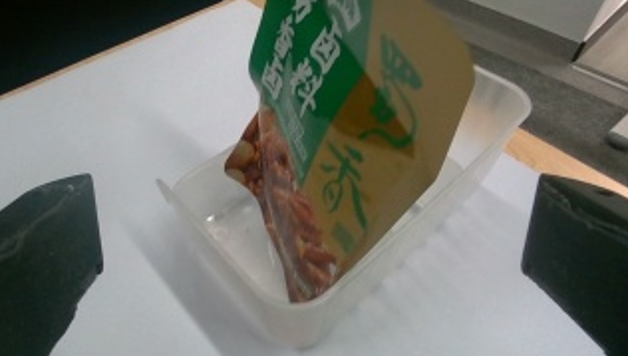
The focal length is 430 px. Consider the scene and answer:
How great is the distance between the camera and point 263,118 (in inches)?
11.02

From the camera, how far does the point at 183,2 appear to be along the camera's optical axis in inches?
51.94

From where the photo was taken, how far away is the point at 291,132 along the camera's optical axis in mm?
238

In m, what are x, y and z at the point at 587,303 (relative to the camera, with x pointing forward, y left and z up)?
(0.078, -0.046, -0.021)

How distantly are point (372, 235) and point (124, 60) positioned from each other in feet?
1.335

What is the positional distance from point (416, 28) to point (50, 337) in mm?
122

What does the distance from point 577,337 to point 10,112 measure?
0.523 meters

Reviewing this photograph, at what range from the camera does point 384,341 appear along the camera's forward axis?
0.288 meters

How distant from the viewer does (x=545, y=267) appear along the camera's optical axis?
86 millimetres

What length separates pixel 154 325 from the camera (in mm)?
287

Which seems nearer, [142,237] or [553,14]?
[142,237]

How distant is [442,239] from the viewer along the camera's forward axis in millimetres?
337

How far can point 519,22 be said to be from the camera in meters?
1.611

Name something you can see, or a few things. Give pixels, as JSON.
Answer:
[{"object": "clear plastic tray", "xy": [370, 261]}]

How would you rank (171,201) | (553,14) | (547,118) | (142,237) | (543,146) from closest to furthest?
(171,201), (142,237), (543,146), (547,118), (553,14)

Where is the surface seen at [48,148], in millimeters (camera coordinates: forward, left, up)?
(385, 251, 28)

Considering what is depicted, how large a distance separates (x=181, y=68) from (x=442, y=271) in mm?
337

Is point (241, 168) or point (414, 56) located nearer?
point (414, 56)
